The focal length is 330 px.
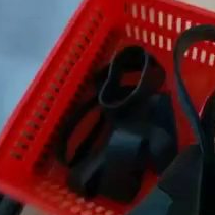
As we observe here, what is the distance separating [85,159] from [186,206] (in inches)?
6.71

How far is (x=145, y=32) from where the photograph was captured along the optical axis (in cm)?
25.1

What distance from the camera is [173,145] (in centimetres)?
21.1

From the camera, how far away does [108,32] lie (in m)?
0.255

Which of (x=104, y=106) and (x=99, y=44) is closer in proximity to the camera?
(x=104, y=106)

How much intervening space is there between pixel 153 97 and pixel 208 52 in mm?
55

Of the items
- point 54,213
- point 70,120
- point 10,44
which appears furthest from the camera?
point 10,44

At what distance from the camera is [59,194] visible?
0.217m

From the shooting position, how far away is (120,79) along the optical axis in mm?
230

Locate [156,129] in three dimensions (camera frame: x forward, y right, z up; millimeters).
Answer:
(214, 32, -14)

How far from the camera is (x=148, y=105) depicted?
0.220 m

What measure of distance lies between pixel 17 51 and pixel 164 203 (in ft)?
4.491

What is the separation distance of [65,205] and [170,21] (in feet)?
0.457

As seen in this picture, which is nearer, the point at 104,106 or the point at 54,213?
the point at 54,213

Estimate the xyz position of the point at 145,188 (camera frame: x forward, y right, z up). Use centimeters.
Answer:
(22.5, 2.6, -5.5)

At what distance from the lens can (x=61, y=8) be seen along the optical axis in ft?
4.553

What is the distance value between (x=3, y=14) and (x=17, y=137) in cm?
134.1

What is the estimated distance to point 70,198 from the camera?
0.215 m

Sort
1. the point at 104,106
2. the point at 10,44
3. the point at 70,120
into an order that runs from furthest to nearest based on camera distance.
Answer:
1. the point at 10,44
2. the point at 70,120
3. the point at 104,106

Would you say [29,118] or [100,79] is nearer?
[29,118]

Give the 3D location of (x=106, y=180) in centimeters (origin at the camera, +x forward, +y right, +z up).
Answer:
(21.6, 0.0, -4.7)

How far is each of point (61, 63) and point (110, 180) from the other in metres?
0.082

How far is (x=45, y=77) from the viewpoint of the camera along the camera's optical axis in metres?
0.218
